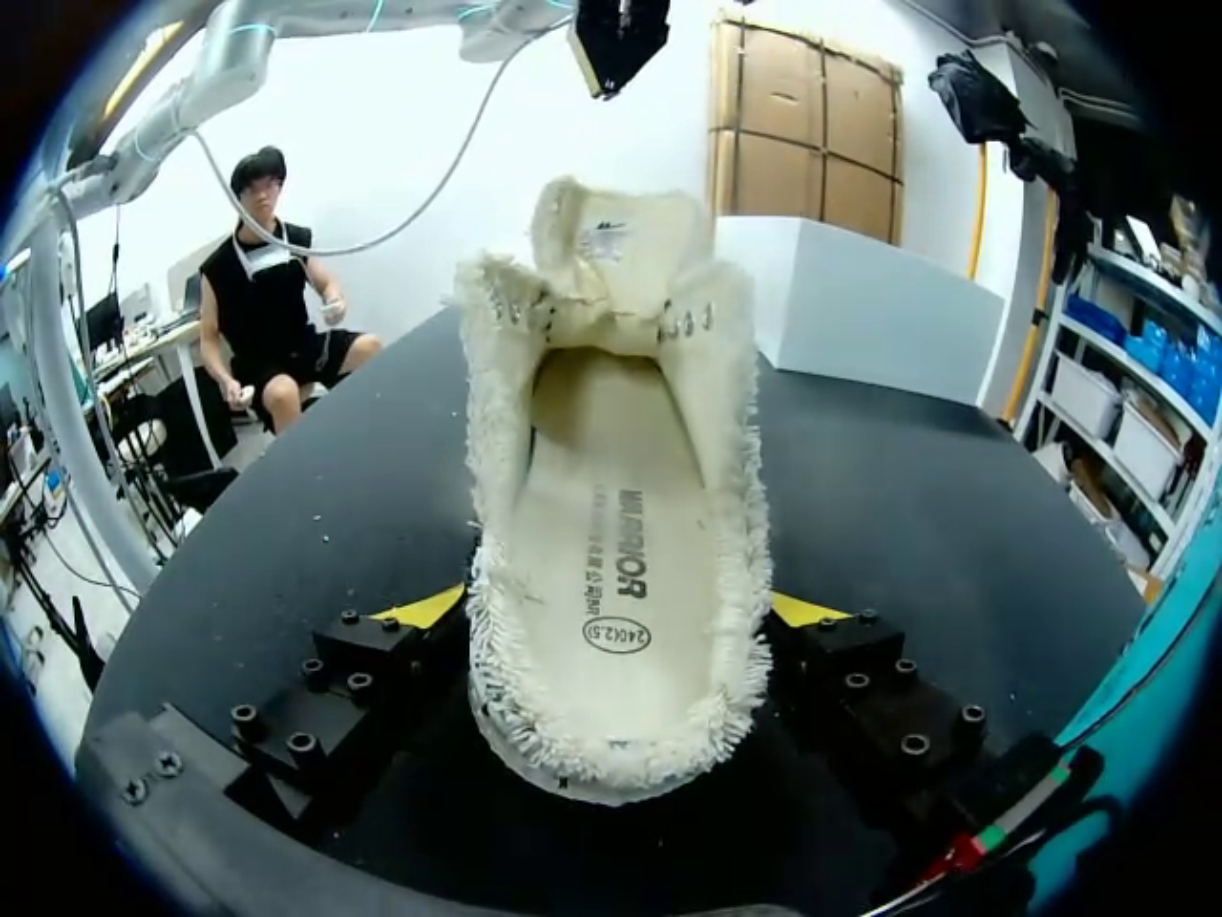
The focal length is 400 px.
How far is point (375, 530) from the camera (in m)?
0.150
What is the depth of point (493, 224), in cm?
133.1
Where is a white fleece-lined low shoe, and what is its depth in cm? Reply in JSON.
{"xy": [621, 572], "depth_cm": 11.4}
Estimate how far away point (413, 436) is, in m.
0.216
